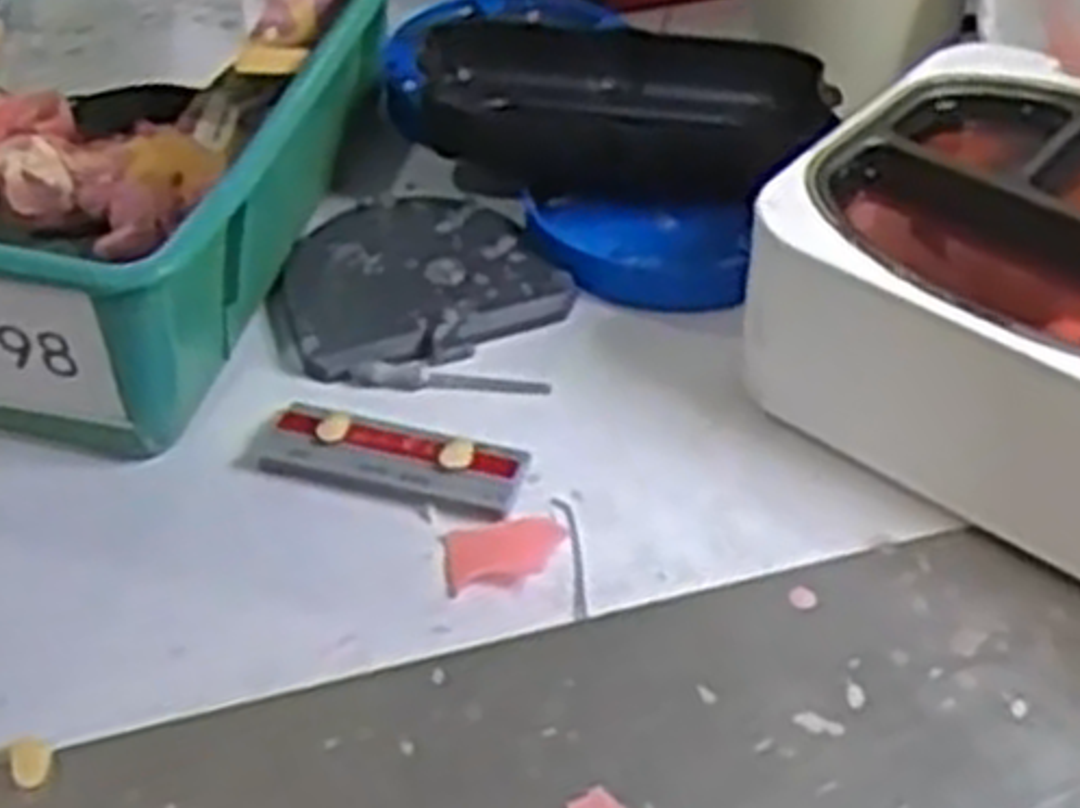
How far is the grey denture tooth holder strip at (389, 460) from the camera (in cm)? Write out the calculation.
Edges: (260, 430), (521, 486)
Physical size ≈ 6.2 cm
Size in pixels = √((521 − 260)² + (486 − 430)²) = 267 px
Focal length ≈ 1630 px
Depth = focal length × physical size / size in pixels = 1630 × 6.2 / 267 = 37.9 cm
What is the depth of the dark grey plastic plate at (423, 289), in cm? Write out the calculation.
Edges: (274, 328), (569, 275)
Physical size ≈ 7.9 cm
Size in pixels = √((569 − 274)² + (328 − 275)²) = 300 px
Depth = focal length × physical size / size in pixels = 1630 × 7.9 / 300 = 42.9 cm
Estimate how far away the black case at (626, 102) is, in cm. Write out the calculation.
Edges: (421, 94), (835, 126)
Physical size ≈ 11.7 cm
Size in pixels = √((835 − 421)² + (126 − 94)²) = 415 px
Depth = focal length × physical size / size in pixels = 1630 × 11.7 / 415 = 46.0 cm
